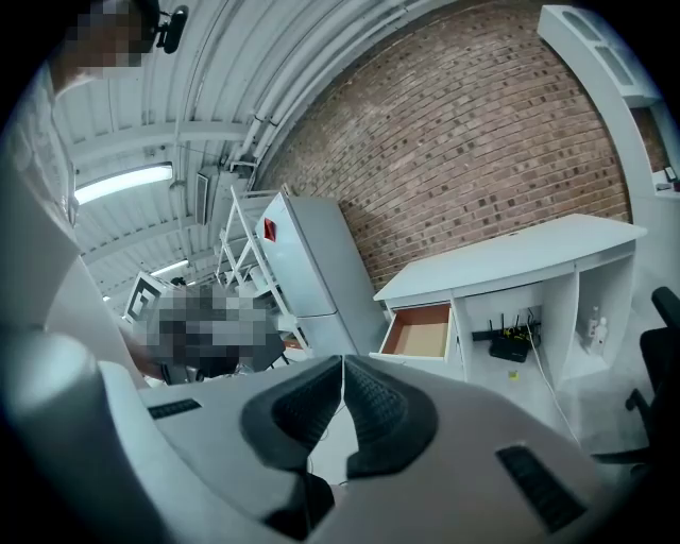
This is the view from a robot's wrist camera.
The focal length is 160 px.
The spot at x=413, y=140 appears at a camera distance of 0.880 meters.
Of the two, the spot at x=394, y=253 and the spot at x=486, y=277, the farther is the spot at x=394, y=253.
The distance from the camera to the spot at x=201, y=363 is 0.179 meters.
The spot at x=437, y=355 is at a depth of 0.592 meters.
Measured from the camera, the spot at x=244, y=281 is 2.096 meters away.
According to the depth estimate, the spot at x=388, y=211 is 1.207 meters from the camera.
